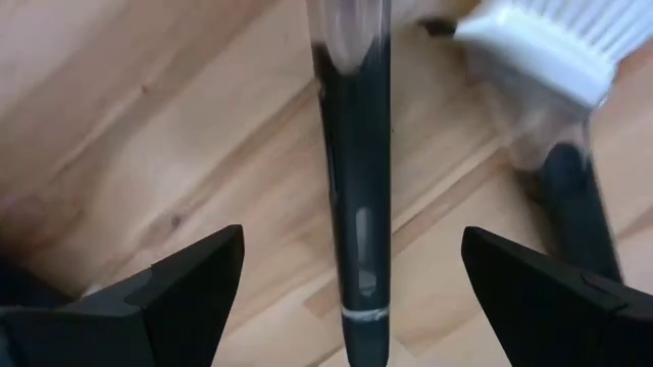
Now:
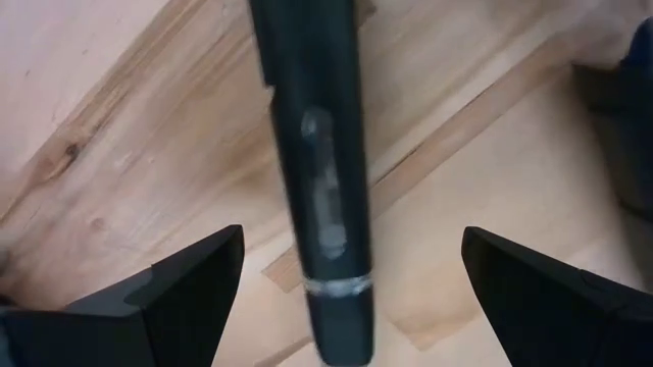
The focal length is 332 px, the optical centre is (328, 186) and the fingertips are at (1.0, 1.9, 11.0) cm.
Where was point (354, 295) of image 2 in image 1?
[380, 320]
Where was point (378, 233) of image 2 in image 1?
[394, 269]
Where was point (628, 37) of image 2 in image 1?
[545, 151]
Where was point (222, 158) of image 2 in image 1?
[283, 224]
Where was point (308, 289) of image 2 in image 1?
[345, 316]
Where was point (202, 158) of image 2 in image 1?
[269, 223]
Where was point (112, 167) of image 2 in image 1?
[202, 232]
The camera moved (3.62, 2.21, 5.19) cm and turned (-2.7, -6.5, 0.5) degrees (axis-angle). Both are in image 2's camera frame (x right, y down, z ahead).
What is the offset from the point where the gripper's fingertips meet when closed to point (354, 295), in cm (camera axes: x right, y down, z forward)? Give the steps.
Match in image 1: (380, 320)
Lens distortion: small
Corrected for the turn = (380, 320) rotated by (2.7, 6.5, -0.5) degrees = (419, 305)
Shift in x = 419 - 354 = 65 px
Pixels from centre = 419 - 328 = 91 px
Depth = (focal length · move right - pixels from centre · move ahead) / shift = (332 · 3.62 - 91 · 5.19) / 65 = (1201.84 - 472.29) / 65 = 729.55 / 65 = 11.2 cm
Right of the camera = (x - centre x) · depth / focal length = (354 - 328) · 11.2 / 332 = 0.9 cm
Down from the camera = (y - centre y) · depth / focal length = (295 - 186) · 11.2 / 332 = 3.7 cm
From the fingertips = (right, down, depth) - fingertips = (0.9, 3.7, 11.2) - (1.0, 1.9, 11.0) = (-0.1, 1.8, 0.2) cm
Between the fingers? maybe
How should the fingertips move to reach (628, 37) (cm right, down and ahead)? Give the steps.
Match in image 1: (545, 151)
Lens distortion: small
Corrected for the turn = (545, 151) rotated by (2.7, 6.5, -0.5) degrees = (605, 129)
Shift in y = 129 - 37 = 92 px
Pixels from centre = 129 - 186 = -57 px
Depth = (focal length · move down - pixels from centre · move ahead) / shift = (332 · 2.21 - (-57) · 5.19) / 92 = (733.72 - (-295.83)) / 92 = 1029.55 / 92 = 11.2 cm
Right of the camera = (x - centre x) · depth / focal length = (628 - 328) · 11.2 / 332 = 10.1 cm
Down from the camera = (y - centre y) · depth / focal length = (37 - 186) · 11.2 / 332 = -5.0 cm
From the fingertips = (right, down, depth) - fingertips = (10.1, -5.0, 11.2) - (1.0, 1.9, 11.0) = (9.1, -6.9, 0.2) cm
Between the fingers? no
